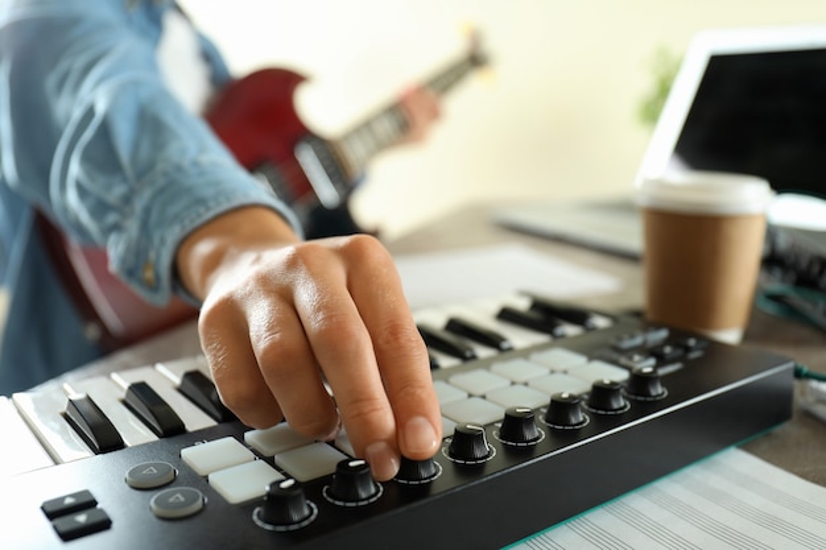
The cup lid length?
3.6 inches
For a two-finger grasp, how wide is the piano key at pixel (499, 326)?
0.7 inches
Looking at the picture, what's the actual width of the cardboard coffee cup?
3.1 inches
